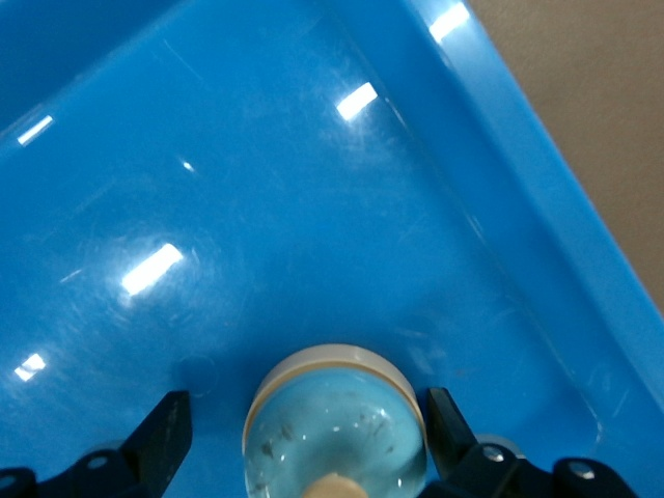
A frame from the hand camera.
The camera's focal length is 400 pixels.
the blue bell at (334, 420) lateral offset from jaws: Right by 10 millimetres
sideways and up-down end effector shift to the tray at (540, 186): Right by 68 millimetres, then up by 83 millimetres
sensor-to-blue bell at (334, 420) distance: 120 millimetres
